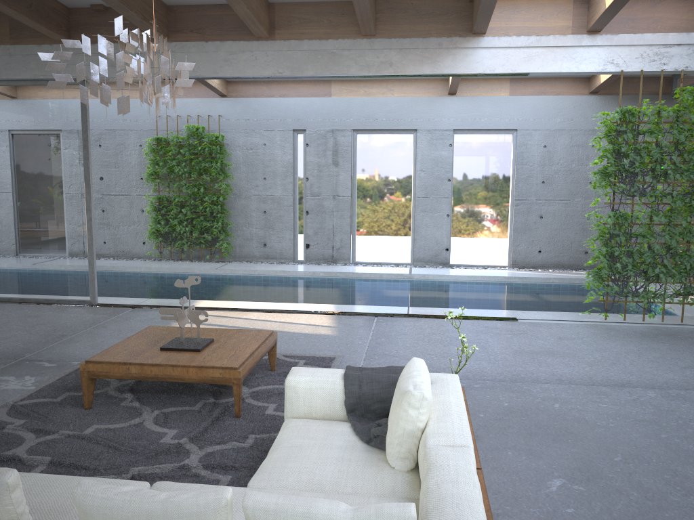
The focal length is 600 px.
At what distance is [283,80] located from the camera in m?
11.1

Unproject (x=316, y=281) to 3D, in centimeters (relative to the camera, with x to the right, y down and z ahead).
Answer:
(-49, 35, 979)

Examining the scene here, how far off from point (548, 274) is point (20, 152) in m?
8.12

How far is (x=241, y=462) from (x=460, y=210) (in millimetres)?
8342

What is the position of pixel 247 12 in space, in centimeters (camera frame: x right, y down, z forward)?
(-98, -243, 590)

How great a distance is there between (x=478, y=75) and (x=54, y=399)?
521 centimetres

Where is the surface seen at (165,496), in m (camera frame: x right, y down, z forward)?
(-0.53, 0.70, 1.77)

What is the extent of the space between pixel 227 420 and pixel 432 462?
2.00 meters

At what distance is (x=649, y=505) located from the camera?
2.95 meters

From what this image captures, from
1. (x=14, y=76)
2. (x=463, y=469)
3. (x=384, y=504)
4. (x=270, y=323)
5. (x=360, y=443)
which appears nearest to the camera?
(x=384, y=504)

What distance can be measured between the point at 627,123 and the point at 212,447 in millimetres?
5345

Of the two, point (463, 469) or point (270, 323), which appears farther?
point (270, 323)

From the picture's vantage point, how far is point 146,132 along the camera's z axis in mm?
11396

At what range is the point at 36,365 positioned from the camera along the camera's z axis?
16.6 feet

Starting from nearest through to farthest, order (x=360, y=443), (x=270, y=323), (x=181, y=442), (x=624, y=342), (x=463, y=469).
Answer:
(x=463, y=469)
(x=360, y=443)
(x=181, y=442)
(x=624, y=342)
(x=270, y=323)

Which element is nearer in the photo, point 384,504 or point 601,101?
point 384,504

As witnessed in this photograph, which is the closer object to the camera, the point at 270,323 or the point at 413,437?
the point at 413,437

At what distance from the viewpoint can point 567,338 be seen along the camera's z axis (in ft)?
20.0

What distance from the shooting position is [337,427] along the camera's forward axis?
3087 millimetres

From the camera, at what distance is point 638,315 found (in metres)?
7.17

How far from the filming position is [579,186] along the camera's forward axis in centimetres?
1061

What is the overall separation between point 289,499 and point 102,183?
11110 mm

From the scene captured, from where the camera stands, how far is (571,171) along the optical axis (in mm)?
10591
